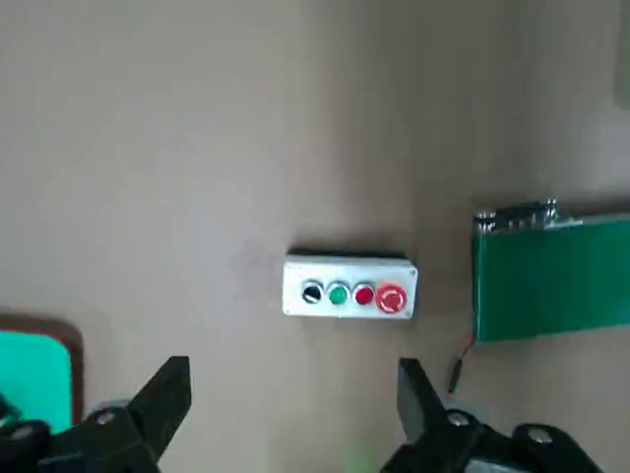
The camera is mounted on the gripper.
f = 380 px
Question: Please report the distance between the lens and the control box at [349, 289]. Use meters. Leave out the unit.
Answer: 0.487

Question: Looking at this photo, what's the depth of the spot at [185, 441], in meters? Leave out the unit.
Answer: 0.621

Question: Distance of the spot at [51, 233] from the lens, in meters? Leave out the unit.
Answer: 0.525

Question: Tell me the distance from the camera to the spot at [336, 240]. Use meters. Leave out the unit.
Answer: 0.541

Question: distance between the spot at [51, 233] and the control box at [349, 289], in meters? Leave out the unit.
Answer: 0.418

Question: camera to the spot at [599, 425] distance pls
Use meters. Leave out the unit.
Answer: 0.638

